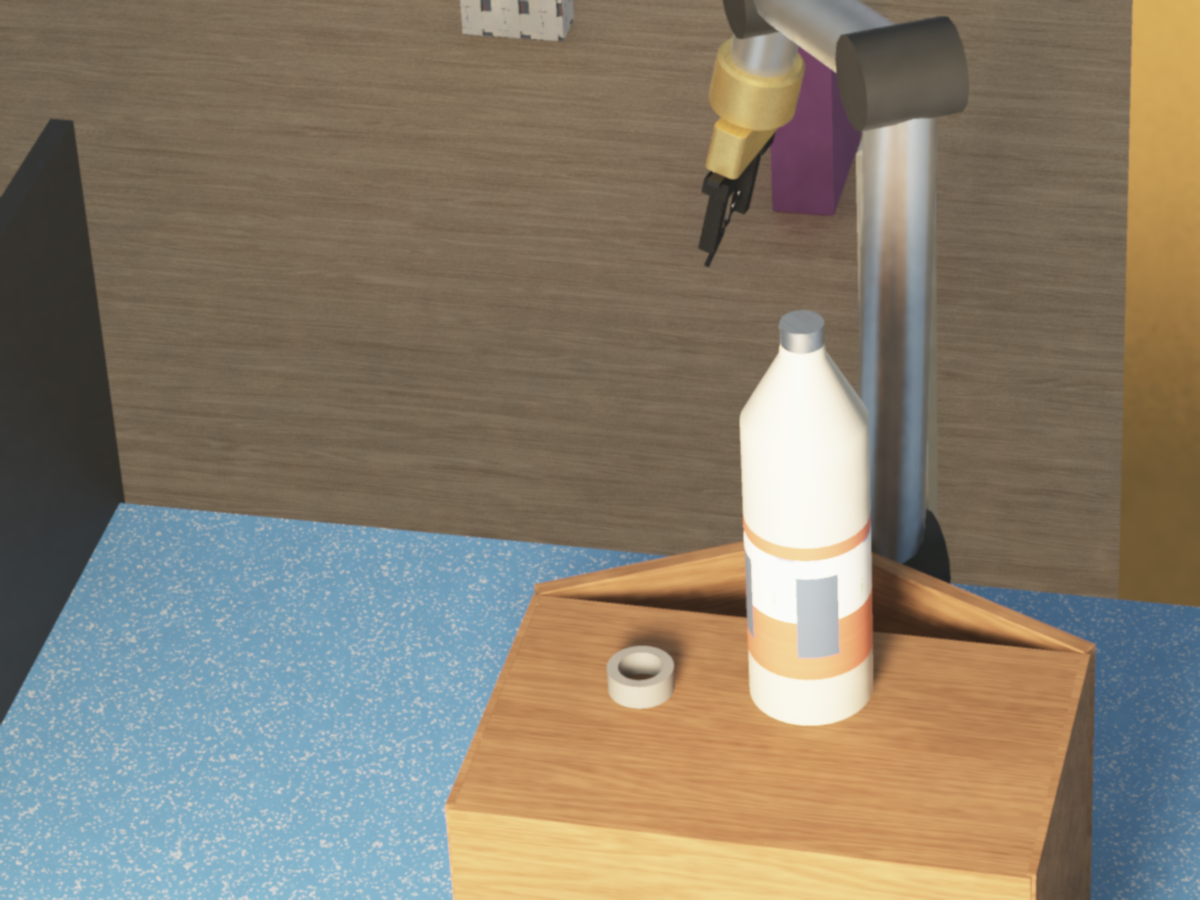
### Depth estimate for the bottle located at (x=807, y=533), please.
Roughly 9.8 feet.

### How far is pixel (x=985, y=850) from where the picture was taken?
Somewhere near 9.8 feet.

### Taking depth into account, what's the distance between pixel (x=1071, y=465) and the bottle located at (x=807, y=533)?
Looks like 8.1 feet.

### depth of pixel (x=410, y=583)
I'd say 12.2 feet.

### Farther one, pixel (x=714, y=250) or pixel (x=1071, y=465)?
Pixel (x=1071, y=465) is further away.

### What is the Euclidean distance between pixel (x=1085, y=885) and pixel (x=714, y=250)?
About 2.3 feet, straight-line.

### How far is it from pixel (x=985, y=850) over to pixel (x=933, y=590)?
About 1.0 feet.

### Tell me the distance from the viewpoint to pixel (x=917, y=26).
10.2 feet, roughly.

